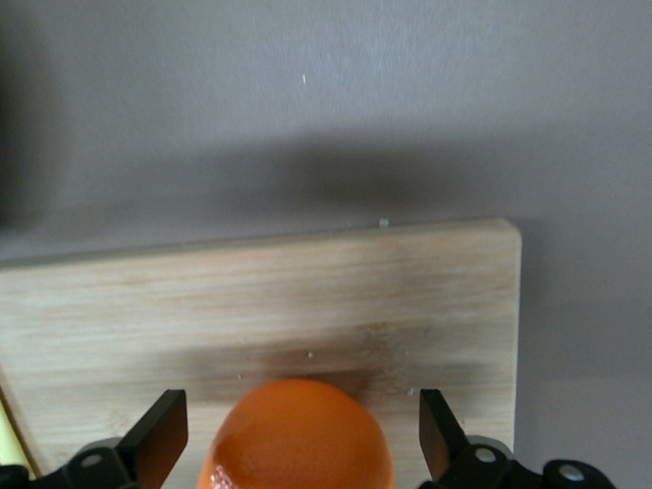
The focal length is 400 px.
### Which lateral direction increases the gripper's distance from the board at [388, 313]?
left

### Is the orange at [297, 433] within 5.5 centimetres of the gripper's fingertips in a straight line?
yes

